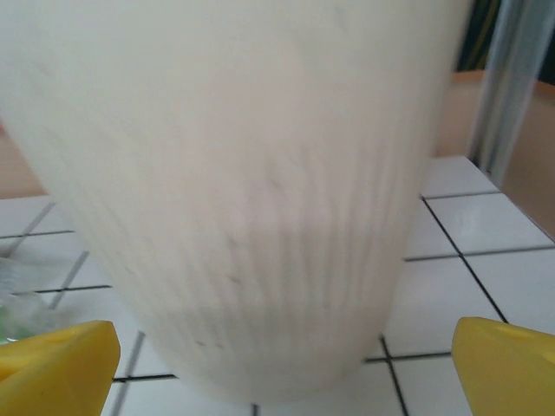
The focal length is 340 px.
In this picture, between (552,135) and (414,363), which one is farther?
(552,135)

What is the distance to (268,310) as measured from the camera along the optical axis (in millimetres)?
167

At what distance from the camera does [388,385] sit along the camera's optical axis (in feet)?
0.786

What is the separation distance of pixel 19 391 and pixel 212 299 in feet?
0.327

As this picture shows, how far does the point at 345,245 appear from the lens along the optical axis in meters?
0.150

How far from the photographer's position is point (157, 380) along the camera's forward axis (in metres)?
0.257

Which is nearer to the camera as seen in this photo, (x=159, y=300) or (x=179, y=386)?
(x=159, y=300)

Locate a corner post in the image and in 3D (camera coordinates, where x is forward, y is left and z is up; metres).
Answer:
(507,78), at (0.423, -0.288, 0.166)

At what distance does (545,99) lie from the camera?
40.4 centimetres

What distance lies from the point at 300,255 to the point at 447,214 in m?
0.304

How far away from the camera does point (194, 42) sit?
90 millimetres

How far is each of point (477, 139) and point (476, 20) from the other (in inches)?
6.22

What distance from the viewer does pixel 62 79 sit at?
3.77 inches

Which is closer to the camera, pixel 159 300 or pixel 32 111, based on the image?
pixel 32 111

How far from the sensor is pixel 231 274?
0.147 metres

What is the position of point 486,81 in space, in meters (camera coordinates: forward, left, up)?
(0.447, -0.275, 0.172)

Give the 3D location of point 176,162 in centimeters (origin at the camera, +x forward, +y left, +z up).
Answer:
(11.3, 3.3, 1.6)

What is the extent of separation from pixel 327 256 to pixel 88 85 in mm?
108
